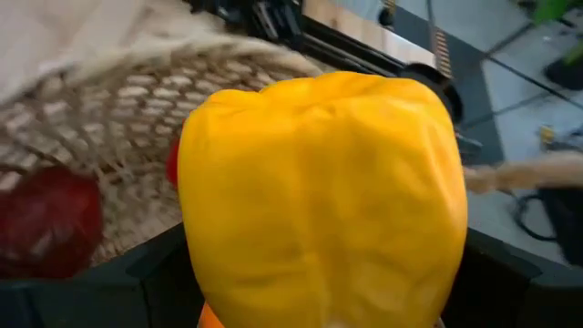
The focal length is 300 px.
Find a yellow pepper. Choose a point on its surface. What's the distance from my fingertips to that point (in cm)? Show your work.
Where the fingertips would meet: pixel (317, 215), depth: about 10.9 cm
Yellow pepper: pixel (319, 195), depth: about 6.5 cm
Ahead = object depth - fingertip depth = 6.5 - 10.9 = -4.4 cm
Right of the fingertips: about -0.4 cm
Down from the fingertips: about -1.2 cm
Straight-line distance = sqrt(ahead^2 + right^2 + down^2) = sqrt((-4.4)^2 + (-0.4)^2 + (-1.2)^2) = 4.6 cm
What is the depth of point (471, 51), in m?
2.62
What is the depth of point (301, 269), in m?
0.07
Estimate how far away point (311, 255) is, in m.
0.07
